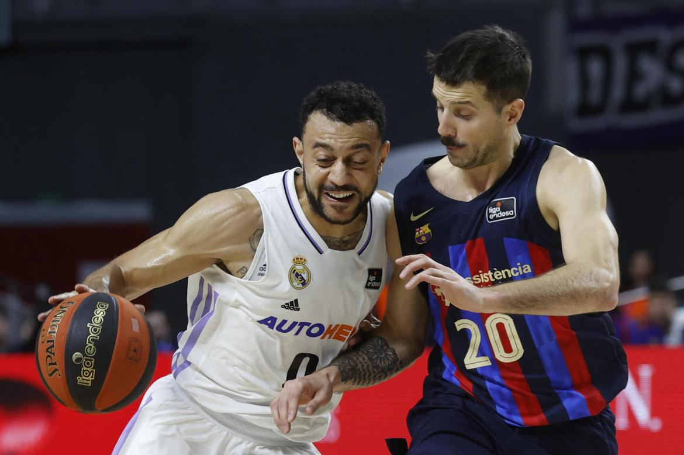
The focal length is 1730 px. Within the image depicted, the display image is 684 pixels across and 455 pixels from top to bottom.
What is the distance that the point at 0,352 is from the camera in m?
15.1

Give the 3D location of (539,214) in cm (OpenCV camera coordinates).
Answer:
(77, -5, 669)

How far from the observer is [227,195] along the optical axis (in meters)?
7.32

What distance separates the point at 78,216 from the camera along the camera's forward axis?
1065 inches

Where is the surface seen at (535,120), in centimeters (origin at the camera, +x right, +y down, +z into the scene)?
(244, -134, 2178)

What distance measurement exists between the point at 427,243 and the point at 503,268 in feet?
1.50

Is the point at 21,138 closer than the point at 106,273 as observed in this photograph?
No

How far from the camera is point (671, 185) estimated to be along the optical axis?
23672 mm

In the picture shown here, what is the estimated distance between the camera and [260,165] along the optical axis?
22.9m

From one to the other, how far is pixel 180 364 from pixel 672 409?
11.6ft

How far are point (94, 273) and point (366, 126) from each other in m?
1.30

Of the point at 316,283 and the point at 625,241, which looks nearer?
the point at 316,283

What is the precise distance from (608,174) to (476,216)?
16.9m

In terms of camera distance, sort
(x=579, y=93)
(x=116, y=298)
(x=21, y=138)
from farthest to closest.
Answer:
(x=21, y=138)
(x=579, y=93)
(x=116, y=298)

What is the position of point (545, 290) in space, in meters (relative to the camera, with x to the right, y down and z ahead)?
(0.69, 0.21, 5.85)

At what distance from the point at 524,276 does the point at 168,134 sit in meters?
18.9

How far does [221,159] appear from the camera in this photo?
23.0 m

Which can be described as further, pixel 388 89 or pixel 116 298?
pixel 388 89

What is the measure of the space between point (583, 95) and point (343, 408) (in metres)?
11.7

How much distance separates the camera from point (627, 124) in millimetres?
21500

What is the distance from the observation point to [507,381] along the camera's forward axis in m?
6.83

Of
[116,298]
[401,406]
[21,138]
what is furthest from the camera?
[21,138]

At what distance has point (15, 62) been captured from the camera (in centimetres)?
2570
